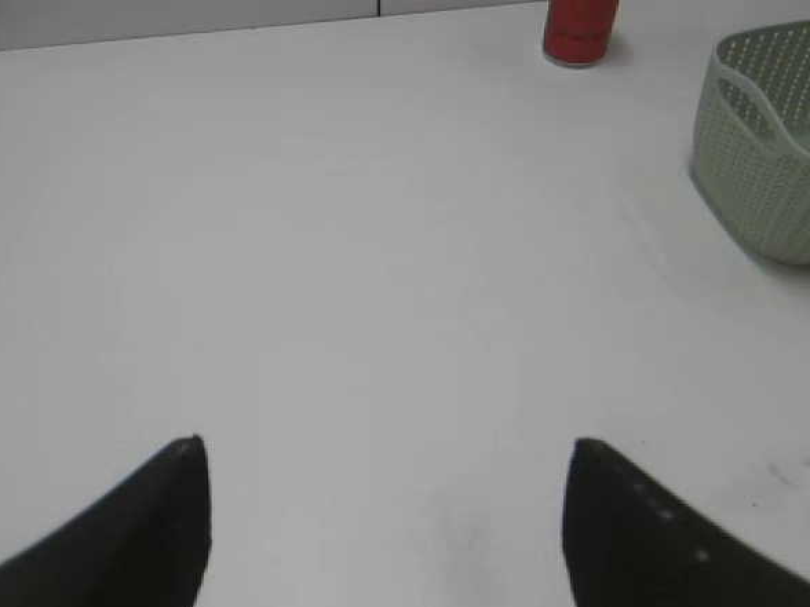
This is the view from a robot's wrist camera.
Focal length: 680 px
<question>move needed by the fingertips to reach the basket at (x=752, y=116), gripper frame
Give it in centimetres. No need to be exact.</question>
<answer>23 cm to the right, 3 cm up, 34 cm forward</answer>
